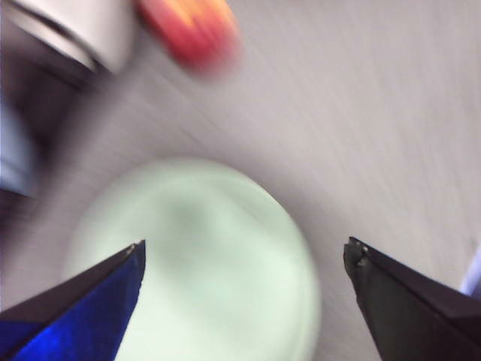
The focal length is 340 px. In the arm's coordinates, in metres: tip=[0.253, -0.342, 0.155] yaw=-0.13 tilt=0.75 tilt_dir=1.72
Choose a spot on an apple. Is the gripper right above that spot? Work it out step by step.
Apple: pixel (192, 30)
Where the gripper would land: (295, 280)
Offset right in the picture ≈ -0.072 m
Offset up in the picture ≈ 0.213 m
Picture right, in the arm's axes = (cos(yaw), sin(yaw)) = (cos(-0.13), sin(-0.13)) = (0.992, -0.130)
Picture up, in the arm's axes = (-sin(yaw), cos(yaw)) = (0.130, 0.992)
Move = offset right * picture right + offset up * picture up = -0.072 * (0.992, -0.130) + 0.213 * (0.130, 0.992) = (-0.044, 0.221) m
Target = tip + move = (0.253, -0.342) + (-0.044, 0.221) = (0.209, -0.121) m
Length of the move = sqrt((-0.044)^2 + 0.221^2) = 0.225 m
Lined up (within 0.02 m)? 0.225 >= 0.02, so no
